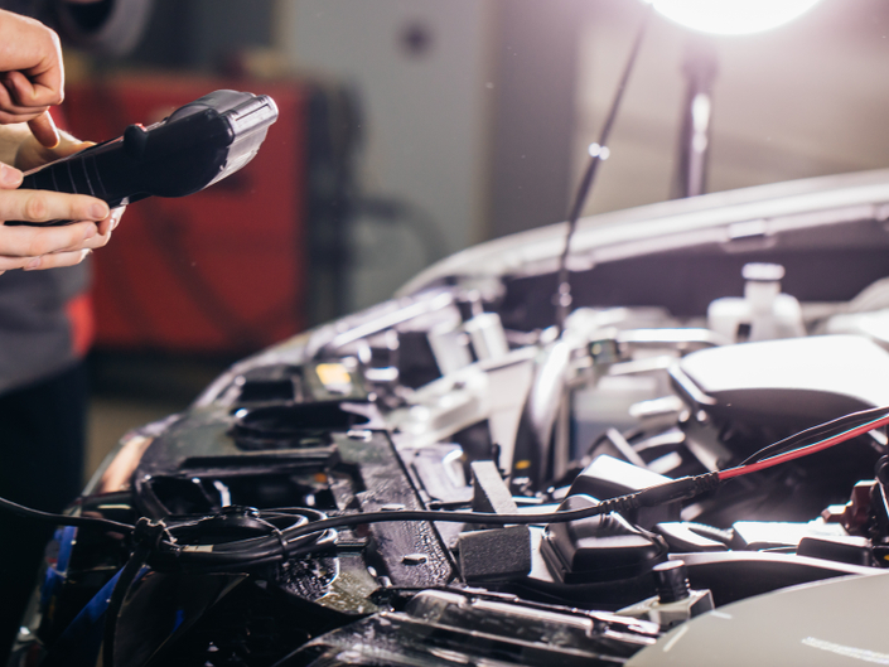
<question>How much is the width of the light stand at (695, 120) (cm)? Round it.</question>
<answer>Best guess: 4 cm.</answer>
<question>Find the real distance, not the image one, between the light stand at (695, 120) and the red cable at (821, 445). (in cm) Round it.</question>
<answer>Looks like 80 cm.</answer>
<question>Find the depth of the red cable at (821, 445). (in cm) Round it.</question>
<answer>Its depth is about 102 cm.</answer>
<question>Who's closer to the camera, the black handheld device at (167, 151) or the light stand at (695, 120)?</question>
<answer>The black handheld device.</answer>
